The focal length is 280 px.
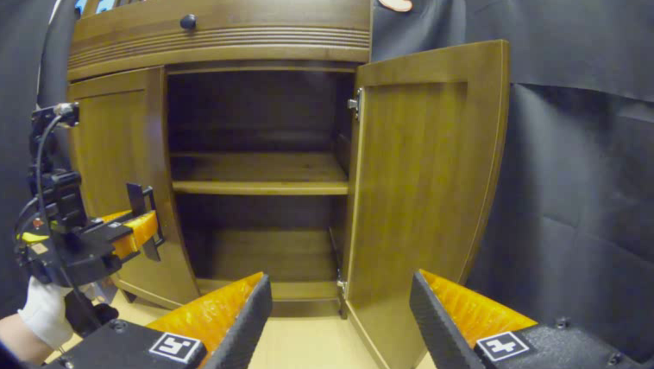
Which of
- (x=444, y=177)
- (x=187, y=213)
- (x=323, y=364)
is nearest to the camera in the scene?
(x=444, y=177)

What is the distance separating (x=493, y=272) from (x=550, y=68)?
2.684 feet

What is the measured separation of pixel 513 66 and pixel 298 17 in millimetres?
744

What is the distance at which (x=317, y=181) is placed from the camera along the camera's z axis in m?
0.495

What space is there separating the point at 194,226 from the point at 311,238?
1.311 ft

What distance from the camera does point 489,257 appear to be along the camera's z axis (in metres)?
0.882

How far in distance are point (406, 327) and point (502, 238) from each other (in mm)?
747

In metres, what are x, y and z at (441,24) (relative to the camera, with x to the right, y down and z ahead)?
(0.472, -0.750, 0.887)

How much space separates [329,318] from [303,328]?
0.072 metres

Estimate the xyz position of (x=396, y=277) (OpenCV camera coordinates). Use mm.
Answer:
(84, 131, 312)

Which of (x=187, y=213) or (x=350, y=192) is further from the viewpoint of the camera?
(x=187, y=213)

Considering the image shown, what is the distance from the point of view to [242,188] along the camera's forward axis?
0.451 metres

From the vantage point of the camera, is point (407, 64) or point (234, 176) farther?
point (234, 176)

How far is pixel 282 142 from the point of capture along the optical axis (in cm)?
78.8

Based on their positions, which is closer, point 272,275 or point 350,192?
point 350,192

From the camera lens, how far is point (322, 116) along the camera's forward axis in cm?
77.9

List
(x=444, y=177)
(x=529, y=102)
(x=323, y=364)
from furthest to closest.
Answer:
(x=529, y=102) > (x=323, y=364) > (x=444, y=177)

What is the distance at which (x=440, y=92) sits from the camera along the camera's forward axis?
21.0cm

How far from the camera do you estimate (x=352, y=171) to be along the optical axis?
44.6 cm

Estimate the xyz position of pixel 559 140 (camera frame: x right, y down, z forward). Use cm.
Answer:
(64.2, -12.8, 54.7)

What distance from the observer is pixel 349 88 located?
0.455m

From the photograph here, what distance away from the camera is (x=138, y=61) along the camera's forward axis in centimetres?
33.2

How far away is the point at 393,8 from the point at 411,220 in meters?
1.001
